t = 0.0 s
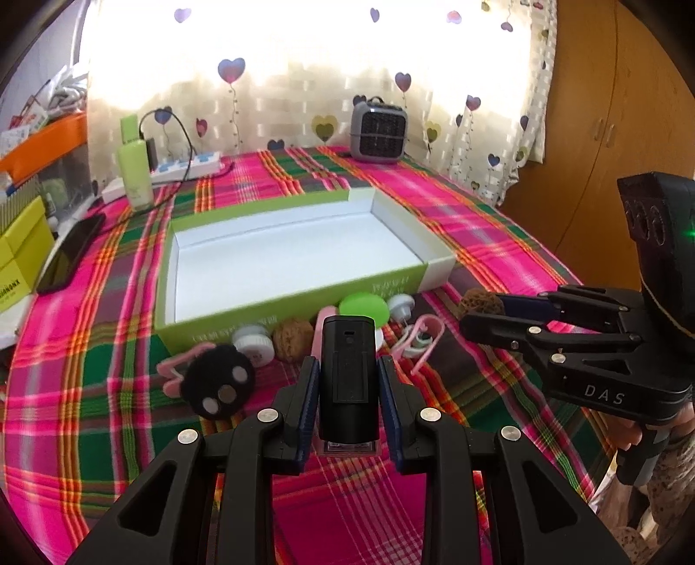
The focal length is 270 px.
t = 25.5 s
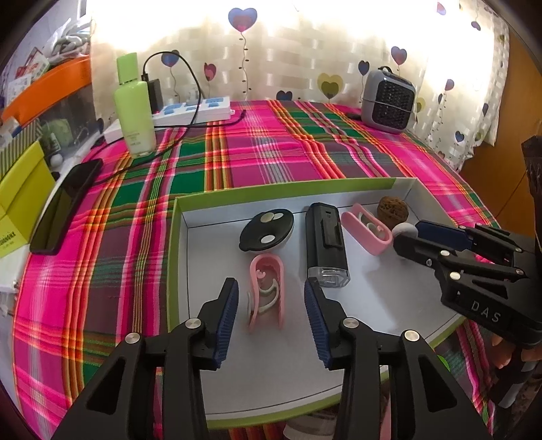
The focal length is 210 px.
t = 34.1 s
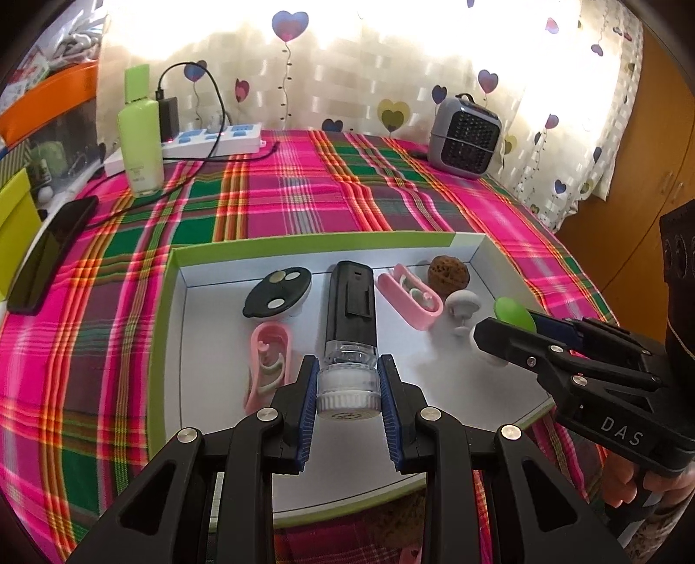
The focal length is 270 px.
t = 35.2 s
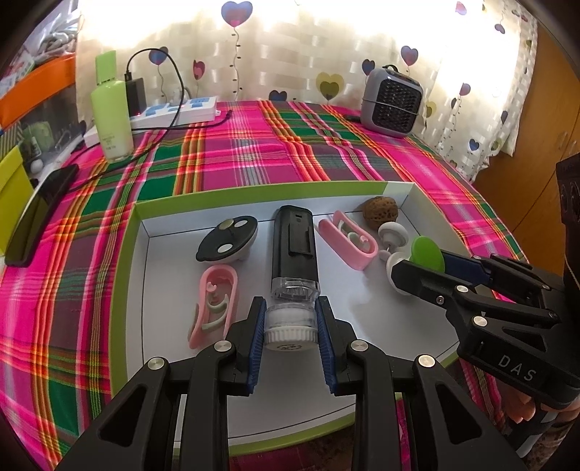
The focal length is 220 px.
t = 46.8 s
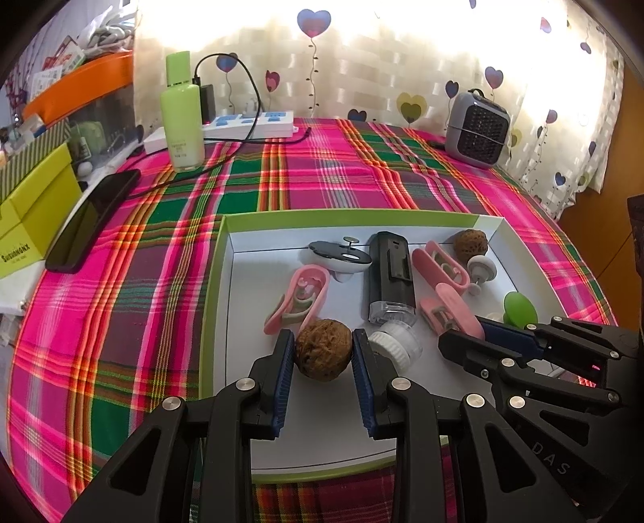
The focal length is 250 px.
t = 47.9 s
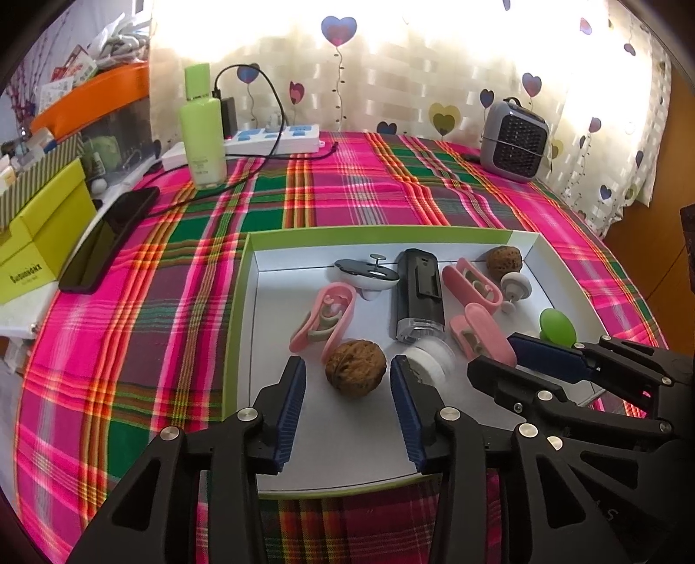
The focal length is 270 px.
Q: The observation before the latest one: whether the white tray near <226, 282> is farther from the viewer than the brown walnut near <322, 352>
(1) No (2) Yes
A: 2
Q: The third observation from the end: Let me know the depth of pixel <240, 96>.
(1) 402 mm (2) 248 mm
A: 1
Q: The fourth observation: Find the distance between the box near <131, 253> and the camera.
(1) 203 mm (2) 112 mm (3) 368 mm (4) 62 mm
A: 2
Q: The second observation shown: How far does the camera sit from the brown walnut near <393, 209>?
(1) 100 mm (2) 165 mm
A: 2
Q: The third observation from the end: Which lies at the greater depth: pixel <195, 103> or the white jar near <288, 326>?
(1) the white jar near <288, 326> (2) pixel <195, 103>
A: 2
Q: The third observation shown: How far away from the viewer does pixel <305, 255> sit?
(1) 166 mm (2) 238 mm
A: 1
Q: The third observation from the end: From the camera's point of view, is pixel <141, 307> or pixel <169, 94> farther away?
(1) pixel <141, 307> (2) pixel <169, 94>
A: 2
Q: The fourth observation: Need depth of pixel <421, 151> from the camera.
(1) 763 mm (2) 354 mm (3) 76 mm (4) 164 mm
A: 2
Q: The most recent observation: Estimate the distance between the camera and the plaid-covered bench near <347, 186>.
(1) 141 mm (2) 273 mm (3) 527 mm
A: 2
